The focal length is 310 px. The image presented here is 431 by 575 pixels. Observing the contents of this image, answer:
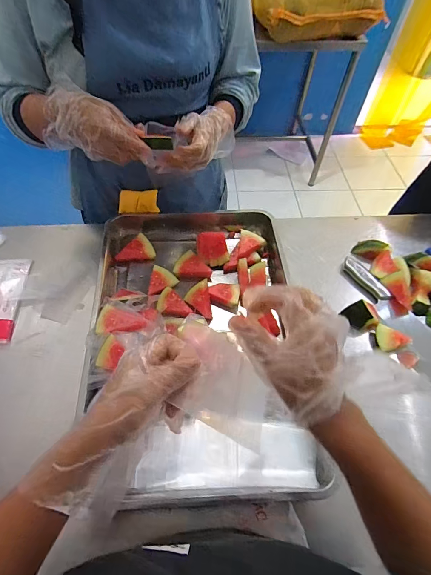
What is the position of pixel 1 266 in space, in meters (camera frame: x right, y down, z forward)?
(-0.490, -0.044, 0.682)

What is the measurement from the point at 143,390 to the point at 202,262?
45.7 cm

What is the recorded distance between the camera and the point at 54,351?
565 mm

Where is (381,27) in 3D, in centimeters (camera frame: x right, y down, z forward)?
(80.8, -127.1, 168.8)

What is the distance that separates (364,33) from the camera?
1630 millimetres

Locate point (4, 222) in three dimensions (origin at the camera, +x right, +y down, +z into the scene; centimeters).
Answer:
(-66.4, -20.1, 94.8)

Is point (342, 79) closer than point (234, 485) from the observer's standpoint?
No

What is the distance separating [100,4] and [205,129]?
0.25m

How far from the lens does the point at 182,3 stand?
573 millimetres

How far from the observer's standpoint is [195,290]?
633 millimetres

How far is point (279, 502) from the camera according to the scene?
451mm

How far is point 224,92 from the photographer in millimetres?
714

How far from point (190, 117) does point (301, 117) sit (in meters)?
1.98

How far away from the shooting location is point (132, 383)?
0.927ft

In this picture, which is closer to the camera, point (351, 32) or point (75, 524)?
point (75, 524)

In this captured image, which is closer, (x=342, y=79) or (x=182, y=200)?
(x=182, y=200)

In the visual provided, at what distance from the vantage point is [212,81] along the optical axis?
0.69 meters

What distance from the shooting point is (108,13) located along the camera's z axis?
535 mm

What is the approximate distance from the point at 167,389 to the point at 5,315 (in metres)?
0.48

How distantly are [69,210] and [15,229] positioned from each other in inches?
17.31

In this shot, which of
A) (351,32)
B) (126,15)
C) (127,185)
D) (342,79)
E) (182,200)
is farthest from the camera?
(342,79)

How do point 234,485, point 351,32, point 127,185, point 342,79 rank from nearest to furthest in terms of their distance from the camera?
point 234,485 → point 127,185 → point 351,32 → point 342,79

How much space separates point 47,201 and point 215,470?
1023mm
